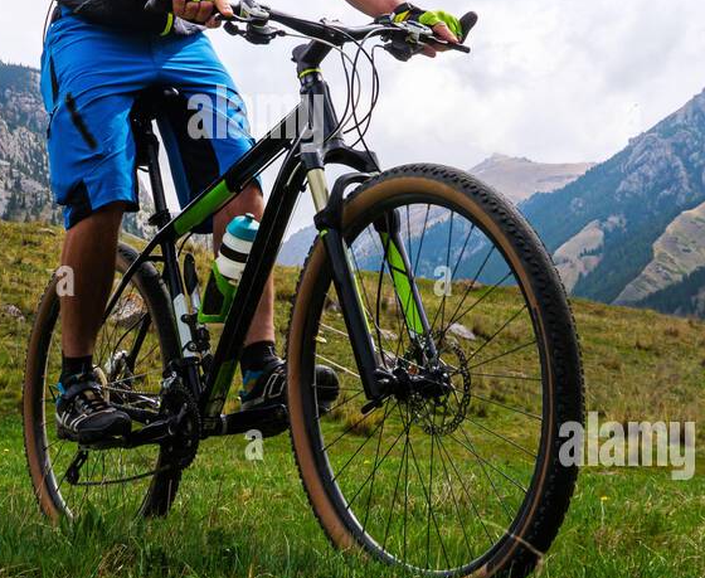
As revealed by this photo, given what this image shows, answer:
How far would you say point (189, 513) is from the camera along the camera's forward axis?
4841 millimetres

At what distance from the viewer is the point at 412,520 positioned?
430 cm

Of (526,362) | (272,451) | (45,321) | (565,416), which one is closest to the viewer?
(565,416)

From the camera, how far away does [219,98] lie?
4.73 metres

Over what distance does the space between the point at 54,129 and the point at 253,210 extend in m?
1.11

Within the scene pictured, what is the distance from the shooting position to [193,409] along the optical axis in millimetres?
4236

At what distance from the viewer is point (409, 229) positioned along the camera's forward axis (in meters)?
3.65

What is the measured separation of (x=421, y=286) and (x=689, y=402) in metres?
21.9

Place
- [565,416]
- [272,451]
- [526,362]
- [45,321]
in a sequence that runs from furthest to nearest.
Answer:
[272,451]
[45,321]
[526,362]
[565,416]

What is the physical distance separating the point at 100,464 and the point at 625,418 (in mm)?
16550

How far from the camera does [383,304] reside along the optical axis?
11.9 ft

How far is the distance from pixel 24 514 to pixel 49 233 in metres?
28.5

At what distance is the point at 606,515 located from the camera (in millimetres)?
6173

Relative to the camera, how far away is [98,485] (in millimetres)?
5001

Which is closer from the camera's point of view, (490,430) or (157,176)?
(490,430)

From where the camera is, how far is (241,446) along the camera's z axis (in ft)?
40.3

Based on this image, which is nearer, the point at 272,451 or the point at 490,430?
the point at 490,430

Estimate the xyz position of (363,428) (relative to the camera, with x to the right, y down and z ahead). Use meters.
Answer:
(0.03, 0.53, 3.95)

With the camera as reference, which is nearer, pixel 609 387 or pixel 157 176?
pixel 157 176

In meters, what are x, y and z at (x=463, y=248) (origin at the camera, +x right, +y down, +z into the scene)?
(0.38, -0.15, 3.54)

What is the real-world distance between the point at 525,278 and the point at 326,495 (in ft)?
4.02

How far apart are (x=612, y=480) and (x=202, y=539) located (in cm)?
747

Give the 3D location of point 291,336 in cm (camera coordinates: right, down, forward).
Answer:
(-24, 18, 389)
